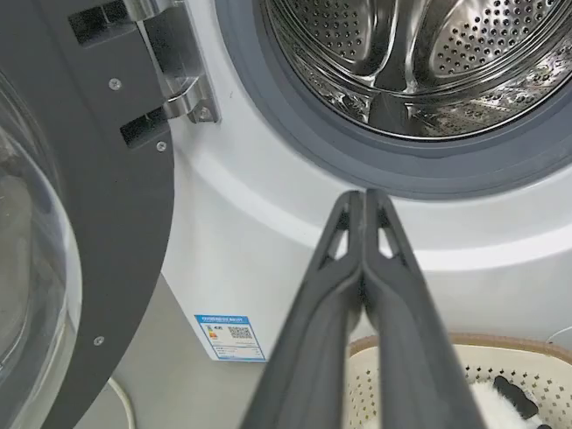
Query: the depth at pixel (2, 224)? Reply in plain English.
Result: It's about 30.2 cm away.
Query: How much farther from the viewer is pixel (393, 150) than pixel (74, 188)? Reply in plain English.
Result: 12.2 cm.
Query: Depth estimate for pixel (513, 252), please. Reply in plain English.
Result: It's roughly 41.0 cm from the lens.
